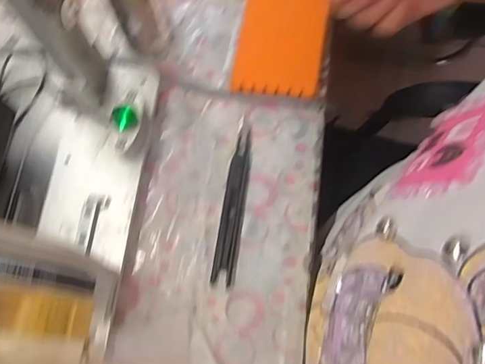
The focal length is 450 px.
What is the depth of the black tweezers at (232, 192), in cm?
41.5
